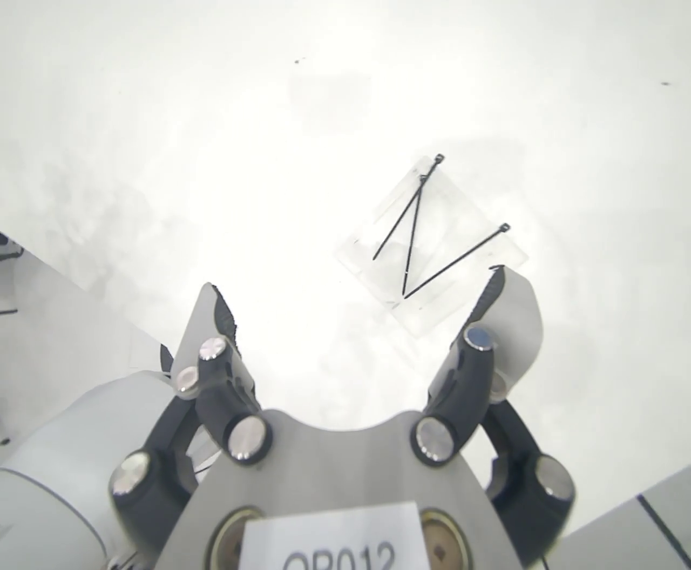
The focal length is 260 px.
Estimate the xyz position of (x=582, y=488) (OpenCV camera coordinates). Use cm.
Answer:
(20.9, 19.7, 21.7)

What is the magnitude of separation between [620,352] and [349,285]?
21.5cm

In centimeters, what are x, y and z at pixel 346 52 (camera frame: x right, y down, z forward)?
(-0.3, -16.1, 17.9)

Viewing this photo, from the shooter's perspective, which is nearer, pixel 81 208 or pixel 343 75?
pixel 343 75

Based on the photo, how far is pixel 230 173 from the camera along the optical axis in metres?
0.232

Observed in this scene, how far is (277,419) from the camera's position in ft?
0.216

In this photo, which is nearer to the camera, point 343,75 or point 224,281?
point 343,75

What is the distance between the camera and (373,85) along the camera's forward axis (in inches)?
7.08

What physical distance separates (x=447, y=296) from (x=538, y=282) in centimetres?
6.6

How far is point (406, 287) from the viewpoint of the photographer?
0.705 ft

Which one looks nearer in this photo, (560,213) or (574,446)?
(560,213)

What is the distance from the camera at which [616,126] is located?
0.495 feet

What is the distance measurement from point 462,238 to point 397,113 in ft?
0.351

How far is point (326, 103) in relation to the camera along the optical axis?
0.192 meters

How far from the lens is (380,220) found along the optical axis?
206mm

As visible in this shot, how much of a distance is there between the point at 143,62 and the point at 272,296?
251mm

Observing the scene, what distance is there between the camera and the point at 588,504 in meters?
0.220
